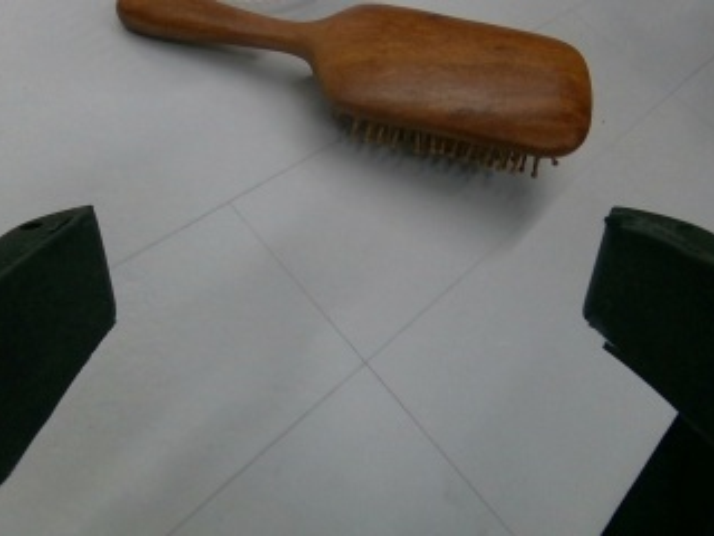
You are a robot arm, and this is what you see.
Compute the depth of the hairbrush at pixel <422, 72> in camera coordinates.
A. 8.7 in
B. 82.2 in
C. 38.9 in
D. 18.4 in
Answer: A
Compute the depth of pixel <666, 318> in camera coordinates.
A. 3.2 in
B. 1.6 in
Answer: A
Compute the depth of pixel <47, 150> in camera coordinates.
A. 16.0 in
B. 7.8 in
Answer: B
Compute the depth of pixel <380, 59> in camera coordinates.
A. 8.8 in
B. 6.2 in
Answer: A
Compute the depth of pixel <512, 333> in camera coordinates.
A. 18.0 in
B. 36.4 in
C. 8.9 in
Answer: C
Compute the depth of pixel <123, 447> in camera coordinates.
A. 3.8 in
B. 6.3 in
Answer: B
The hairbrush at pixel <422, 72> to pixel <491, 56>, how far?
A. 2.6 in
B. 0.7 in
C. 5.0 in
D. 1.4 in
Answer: D
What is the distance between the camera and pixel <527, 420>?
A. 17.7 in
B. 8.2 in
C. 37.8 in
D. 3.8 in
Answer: B
